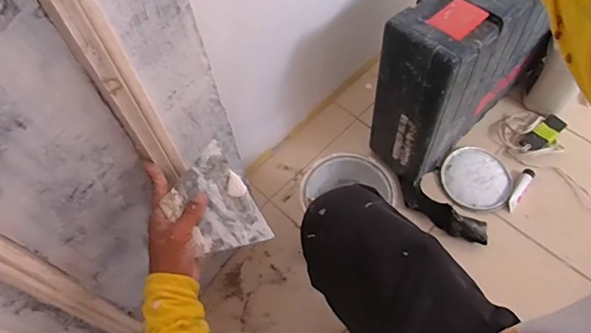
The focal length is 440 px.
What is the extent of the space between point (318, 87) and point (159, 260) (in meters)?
0.653

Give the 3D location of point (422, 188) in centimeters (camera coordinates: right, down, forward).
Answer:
(29.9, 5.0, 102.8)

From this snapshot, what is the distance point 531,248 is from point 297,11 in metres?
0.704

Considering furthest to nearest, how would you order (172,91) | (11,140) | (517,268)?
(517,268) > (172,91) > (11,140)

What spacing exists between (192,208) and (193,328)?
137 millimetres

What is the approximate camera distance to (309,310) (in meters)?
0.883

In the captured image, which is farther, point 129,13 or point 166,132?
point 166,132

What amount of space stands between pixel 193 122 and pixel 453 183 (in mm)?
655

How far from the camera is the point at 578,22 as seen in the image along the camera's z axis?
0.215 meters

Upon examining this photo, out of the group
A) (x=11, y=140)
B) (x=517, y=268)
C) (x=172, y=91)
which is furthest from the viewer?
(x=517, y=268)

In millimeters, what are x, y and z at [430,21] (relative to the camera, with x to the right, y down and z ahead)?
(220, -236, 707)

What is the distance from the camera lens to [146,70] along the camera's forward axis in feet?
1.571

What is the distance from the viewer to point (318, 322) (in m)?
0.870

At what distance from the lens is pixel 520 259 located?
0.920 metres

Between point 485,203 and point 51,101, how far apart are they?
2.852 feet

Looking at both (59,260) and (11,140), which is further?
(59,260)

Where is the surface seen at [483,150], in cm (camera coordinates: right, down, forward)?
(44.9, -3.8, 104.0)

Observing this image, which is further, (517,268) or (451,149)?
(451,149)

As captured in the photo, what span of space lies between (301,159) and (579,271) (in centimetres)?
64.2

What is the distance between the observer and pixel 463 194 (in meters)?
0.993

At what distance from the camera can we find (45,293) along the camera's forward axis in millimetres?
503

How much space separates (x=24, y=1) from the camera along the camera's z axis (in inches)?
14.21

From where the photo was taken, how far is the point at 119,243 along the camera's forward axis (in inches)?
24.79
